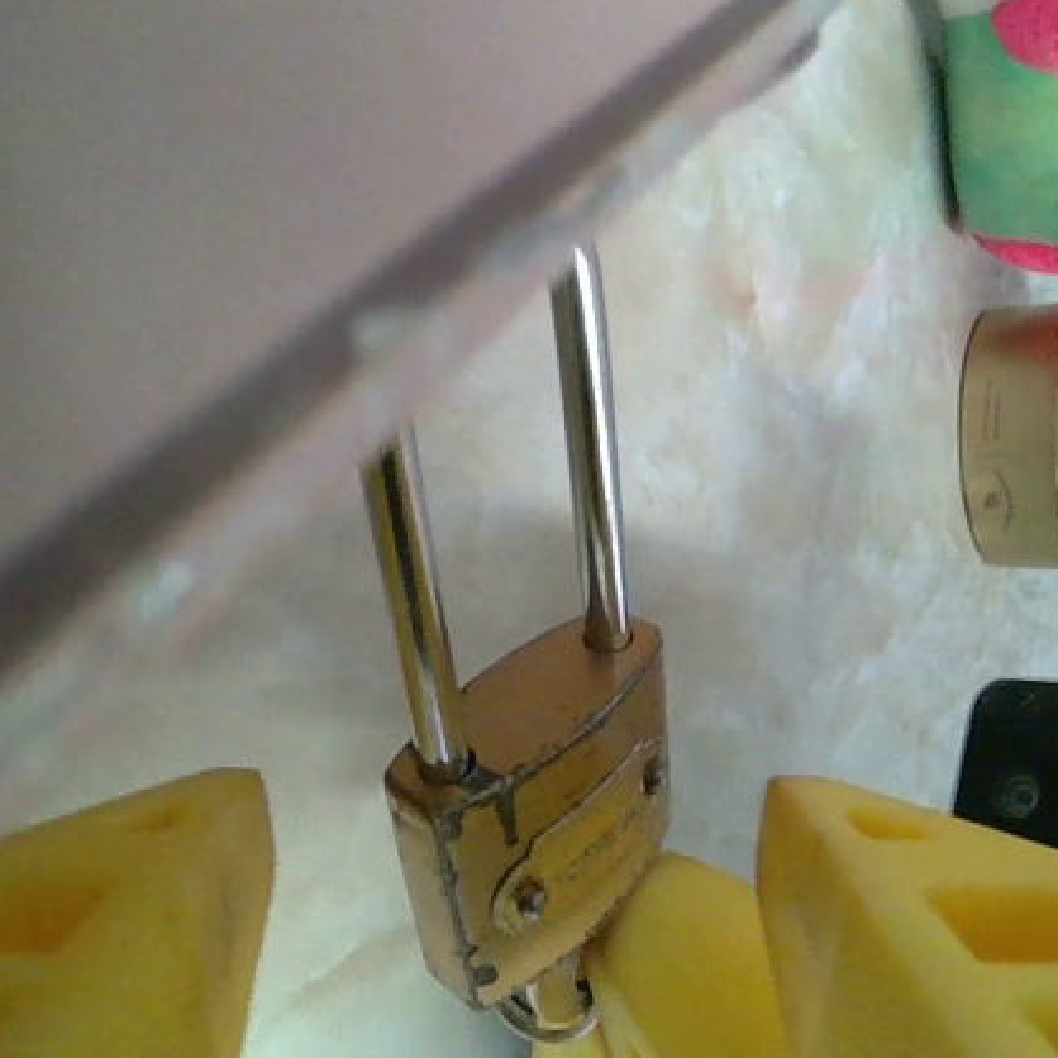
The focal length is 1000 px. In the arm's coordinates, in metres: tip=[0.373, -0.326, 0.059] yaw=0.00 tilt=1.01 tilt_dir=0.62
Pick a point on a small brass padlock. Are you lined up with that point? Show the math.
Small brass padlock: at (537, 806)
Where the gripper would land if lowered vertically: (515, 822)
Offset right in the image ≈ 0.002 m
Offset up in the image ≈ 0.001 m
Image right, in the arm's axes = (cos(yaw), sin(yaw)) = (cos(0.00), sin(0.00)) = (1.000, 0.000)
Image up, in the arm's axes = (-sin(yaw), cos(yaw)) = (0.000, 1.000)
Move = offset right * image right + offset up * image up = 0.002 * (1.000, 0.000) + 0.001 * (0.000, 1.000) = (0.002, 0.001) m
Goal = tip + move = (0.373, -0.326) + (0.002, 0.001) = (0.375, -0.325) m
Length of the move = sqrt(0.002^2 + 0.001^2) = 0.002 m
Lined up (within 0.02 m)? 0.002 < 0.02, so yes
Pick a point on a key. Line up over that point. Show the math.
Key: at (550, 1013)
Where the gripper would land if lowered vertically: (515, 822)
Offset right in the image ≈ 0.015 m
Offset up in the image ≈ -0.026 m
Image right, in the arm's axes = (cos(yaw), sin(yaw)) = (cos(0.00), sin(0.00)) = (1.000, 0.000)
Image up, in the arm's axes = (-sin(yaw), cos(yaw)) = (0.000, 1.000)
Move = offset right * image right + offset up * image up = 0.015 * (1.000, 0.000) + (-0.026) * (0.000, 1.000) = (0.015, -0.026) m
Goal = tip + move = (0.373, -0.326) + (0.015, -0.026) = (0.388, -0.352) m
Length of the move = sqrt(0.015^2 + (-0.026)^2) = 0.030 m
Lined up before the move (within 0.02 m)? 0.030 >= 0.02, so no
